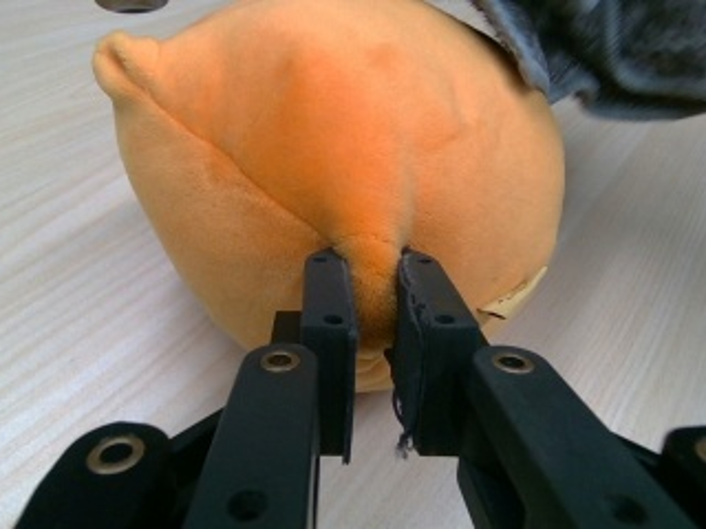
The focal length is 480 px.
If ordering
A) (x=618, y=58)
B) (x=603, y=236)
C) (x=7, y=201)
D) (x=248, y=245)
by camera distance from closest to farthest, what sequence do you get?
(x=248, y=245) < (x=618, y=58) < (x=7, y=201) < (x=603, y=236)

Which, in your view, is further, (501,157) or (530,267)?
(530,267)

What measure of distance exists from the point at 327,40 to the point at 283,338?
0.060 m

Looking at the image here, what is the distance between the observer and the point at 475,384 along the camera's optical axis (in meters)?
0.071

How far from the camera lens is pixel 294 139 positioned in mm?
113

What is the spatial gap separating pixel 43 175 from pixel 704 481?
246 mm

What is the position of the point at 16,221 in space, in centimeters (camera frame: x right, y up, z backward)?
(-14.1, 1.8, -19.1)

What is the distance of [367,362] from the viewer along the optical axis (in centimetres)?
10.4

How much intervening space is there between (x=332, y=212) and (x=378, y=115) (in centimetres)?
3.1

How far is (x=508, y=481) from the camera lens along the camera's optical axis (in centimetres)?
6.9

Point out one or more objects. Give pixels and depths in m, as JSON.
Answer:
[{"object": "orange plush toy", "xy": [345, 142], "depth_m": 0.111}, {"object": "grey cloth", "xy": [632, 51], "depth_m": 0.161}]

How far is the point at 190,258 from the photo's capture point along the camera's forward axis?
118 millimetres

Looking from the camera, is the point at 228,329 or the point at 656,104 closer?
the point at 228,329

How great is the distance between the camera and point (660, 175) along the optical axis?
284 millimetres

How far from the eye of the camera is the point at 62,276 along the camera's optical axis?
17.8 centimetres

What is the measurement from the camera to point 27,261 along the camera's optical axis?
18.0 cm

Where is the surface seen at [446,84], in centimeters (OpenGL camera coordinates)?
(2.4, 4.6, -12.5)

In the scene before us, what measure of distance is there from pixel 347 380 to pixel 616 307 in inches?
6.99
